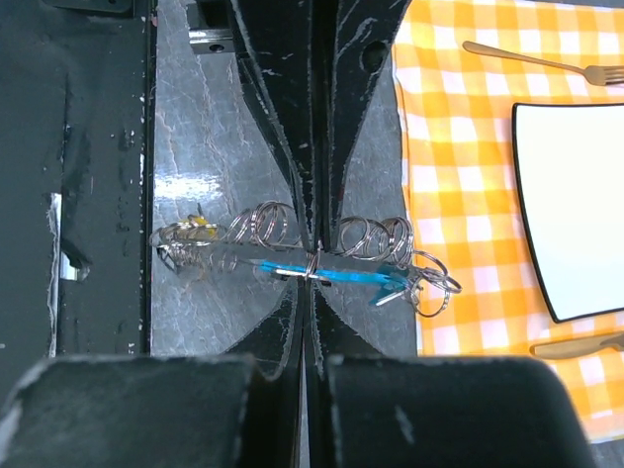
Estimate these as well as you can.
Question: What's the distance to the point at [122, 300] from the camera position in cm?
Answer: 30.1 cm.

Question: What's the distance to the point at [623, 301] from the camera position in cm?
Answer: 38.0 cm.

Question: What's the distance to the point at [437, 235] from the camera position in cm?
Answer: 36.1 cm.

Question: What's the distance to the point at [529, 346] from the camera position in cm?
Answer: 36.7 cm.

